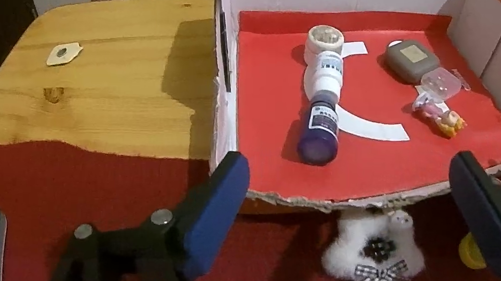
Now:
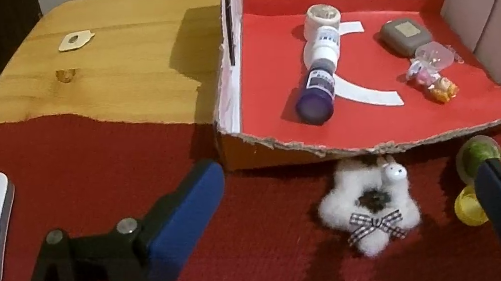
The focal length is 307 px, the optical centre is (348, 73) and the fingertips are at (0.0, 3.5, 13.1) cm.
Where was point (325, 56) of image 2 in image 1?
[327, 87]
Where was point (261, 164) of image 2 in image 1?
[262, 212]
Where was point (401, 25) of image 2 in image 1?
[407, 49]
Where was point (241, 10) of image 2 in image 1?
[237, 28]
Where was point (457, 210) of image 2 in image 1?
[462, 254]
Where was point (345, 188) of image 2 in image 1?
[349, 238]
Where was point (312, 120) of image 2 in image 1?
[315, 161]
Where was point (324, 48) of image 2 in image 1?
[327, 77]
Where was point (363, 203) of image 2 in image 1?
[368, 253]
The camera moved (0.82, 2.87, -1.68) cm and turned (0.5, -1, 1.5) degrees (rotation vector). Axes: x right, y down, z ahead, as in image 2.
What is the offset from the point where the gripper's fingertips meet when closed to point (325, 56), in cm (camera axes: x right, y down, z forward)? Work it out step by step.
Same point in image 1: (327, 87)
Lens distortion: small
With the camera's turn undone = (327, 87) rotated by (-0.5, 1, -1.5) degrees = (333, 90)
Shift in y = 90 - 56 = 34 px
Pixels from centre = 90 - 73 = 17 px
Depth = (focal length * move down - pixels from centre * move ahead) / shift = (307 * 2.87 - 17 * (-1.68)) / 34 = (881.09 - (-28.56)) / 34 = 909.65 / 34 = 26.8 cm
Right of the camera = (x - centre x) * depth / focal length = (325 - 348) * 26.8 / 307 = -2.0 cm
Down from the camera = (y - centre y) * depth / focal length = (56 - 73) * 26.8 / 307 = -1.5 cm
Offset = (right, down, depth) - fingertips = (-2.0, -1.5, 26.8) - (0.0, 3.5, 13.1) = (-2.0, -5.0, 13.7) cm
Between the fingers? no
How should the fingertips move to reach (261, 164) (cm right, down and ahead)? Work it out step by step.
Same point in image 1: (262, 212)
Lens distortion: too large to triangulate
Depth ≈ 18.3 cm
Right of the camera ≈ -5.5 cm
Down from the camera ≈ 5.8 cm
Offset = (right, down, depth) - fingertips = (-5.5, 5.8, 18.3) - (0.0, 3.5, 13.1) = (-5.5, 2.3, 5.2) cm
Between the fingers? no
